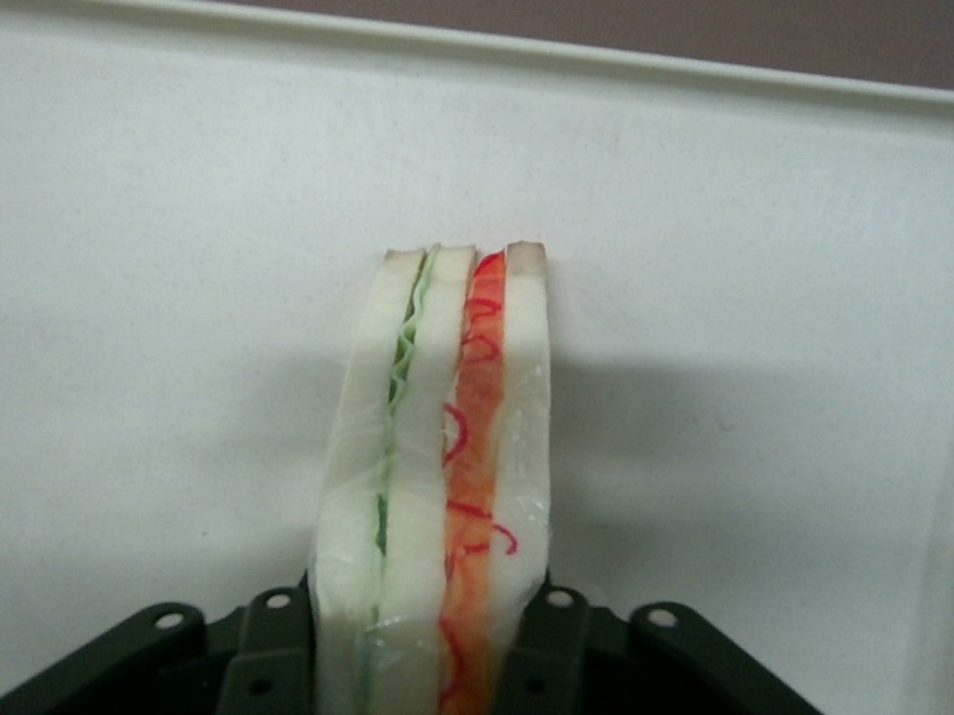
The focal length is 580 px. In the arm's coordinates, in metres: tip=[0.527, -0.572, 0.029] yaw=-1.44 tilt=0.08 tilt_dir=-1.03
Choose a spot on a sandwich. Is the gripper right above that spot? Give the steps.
Sandwich: at (440, 464)
Where the gripper would land: (438, 550)
Offset right in the picture ≈ 0.002 m
Offset up in the picture ≈ 0.036 m
Picture right, in the arm's axes = (cos(yaw), sin(yaw)) = (cos(-1.44), sin(-1.44)) = (0.130, -0.991)
Picture up, in the arm's axes = (-sin(yaw), cos(yaw)) = (0.991, 0.130)
Move = offset right × picture right + offset up × picture up = 0.002 × (0.130, -0.991) + 0.036 × (0.991, 0.130) = (0.036, 0.003) m
Goal = tip + move = (0.527, -0.572) + (0.036, 0.003) = (0.563, -0.569) m
Length of the move = √(0.036² + 0.003²) = 0.036 m
Lined up (within 0.02 m)? 0.036 ≥ 0.02, so no
